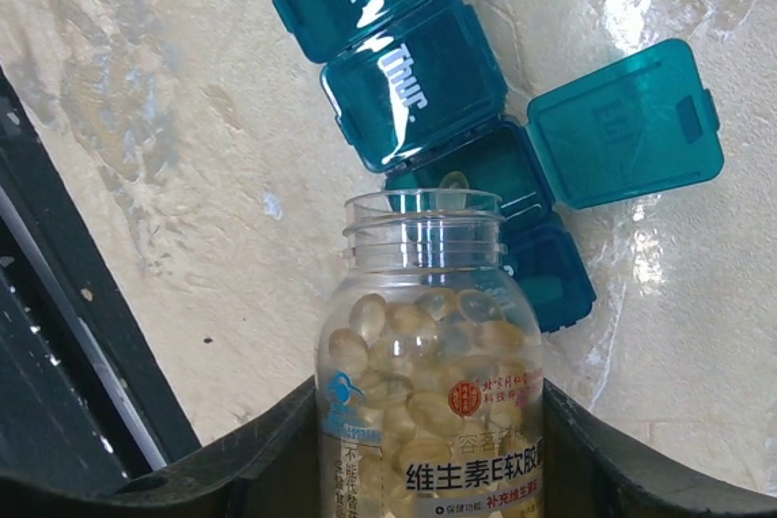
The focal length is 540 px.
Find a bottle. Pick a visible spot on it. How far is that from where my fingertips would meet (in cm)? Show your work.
Where the fingertips would meet: pixel (433, 385), depth ≈ 14.9 cm
Bottle: pixel (431, 503), depth ≈ 9.8 cm
Ahead = object depth − fingertip depth = 9.8 − 14.9 = -5.1 cm
Right of the fingertips ≈ 0.0 cm
Down from the fingertips ≈ 1.6 cm
Straight-line distance = √(ahead² + right² + down²) = √((-5.1)² + 0.0² + 1.6²) = 5.3 cm
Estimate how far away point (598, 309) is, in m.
0.167
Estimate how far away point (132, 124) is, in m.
0.165
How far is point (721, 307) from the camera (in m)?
0.160
